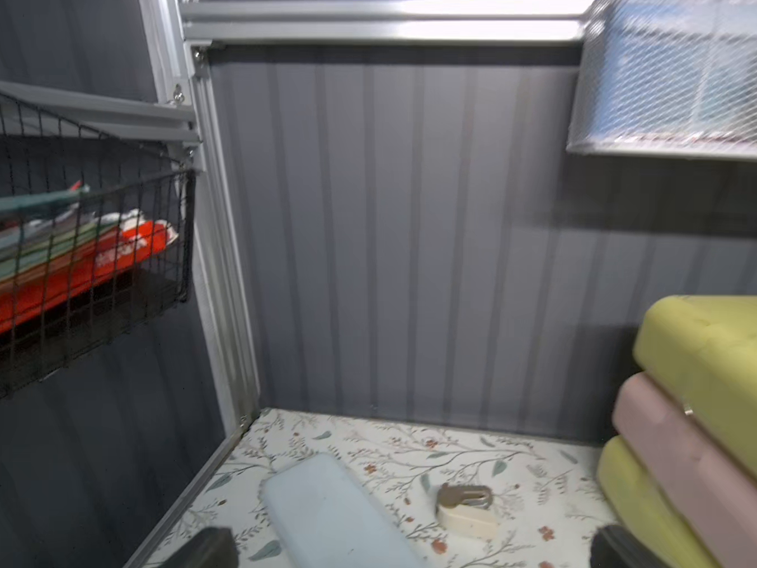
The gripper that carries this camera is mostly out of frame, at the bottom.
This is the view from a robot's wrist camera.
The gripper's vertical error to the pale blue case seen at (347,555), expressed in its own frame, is 24 cm down.
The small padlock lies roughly 33 cm from the fingertips.
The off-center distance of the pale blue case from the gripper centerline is 5 cm to the left.
